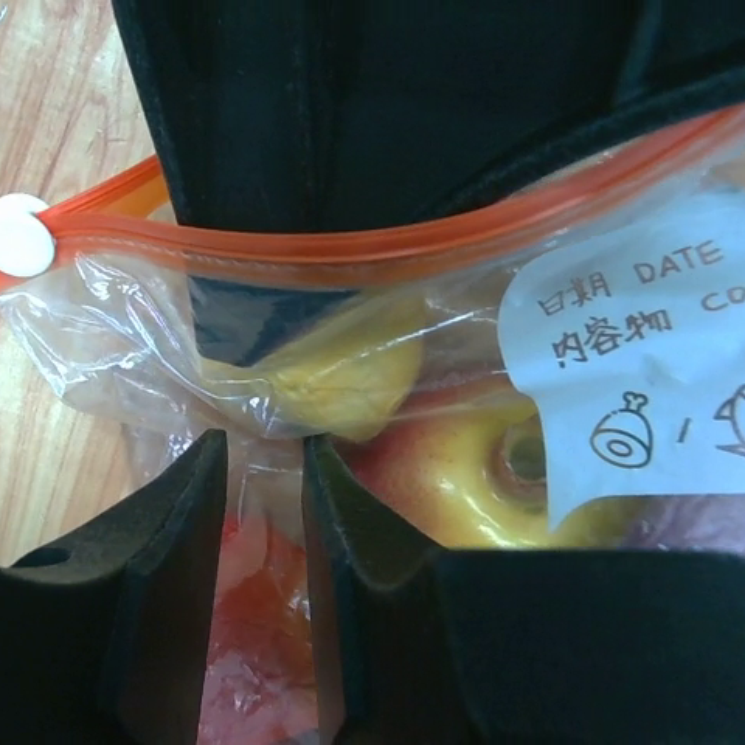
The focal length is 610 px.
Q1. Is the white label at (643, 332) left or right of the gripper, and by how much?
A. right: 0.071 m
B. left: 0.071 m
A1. A.

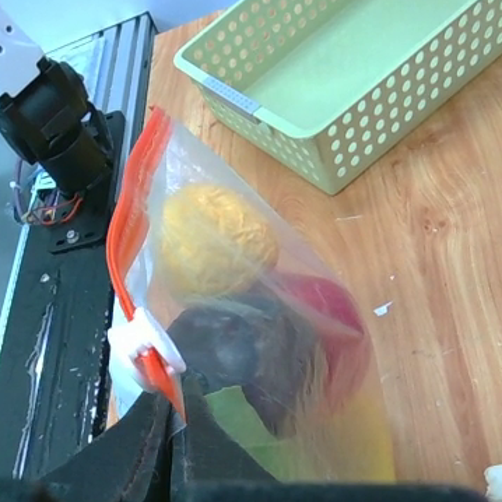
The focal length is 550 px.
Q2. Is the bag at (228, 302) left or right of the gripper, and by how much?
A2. right: 0.017 m

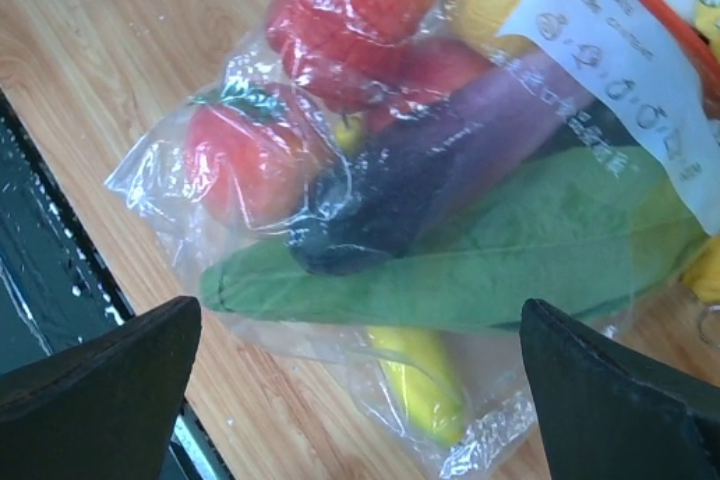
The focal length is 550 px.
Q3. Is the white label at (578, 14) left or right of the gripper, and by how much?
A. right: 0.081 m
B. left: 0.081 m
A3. A.

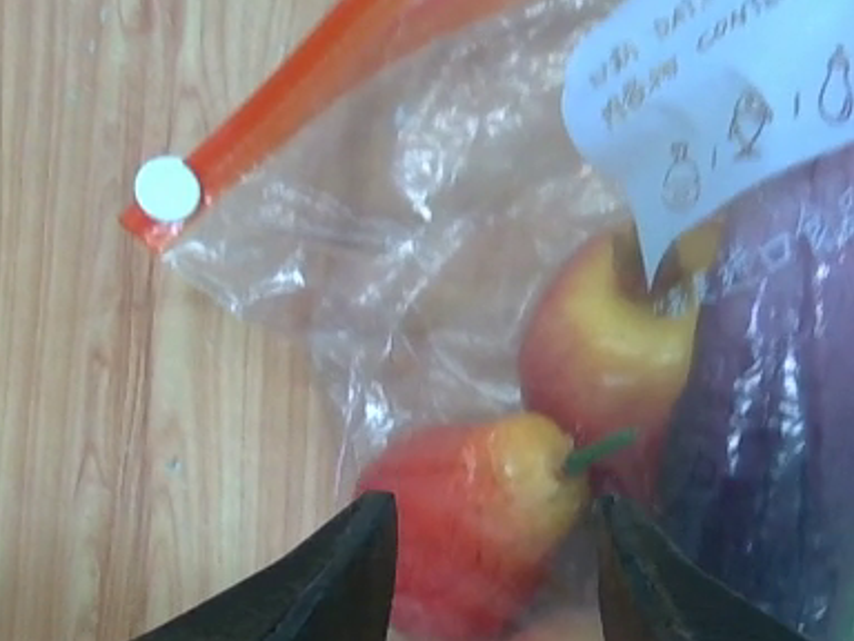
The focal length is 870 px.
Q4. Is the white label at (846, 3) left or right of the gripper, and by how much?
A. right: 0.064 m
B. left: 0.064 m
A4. A.

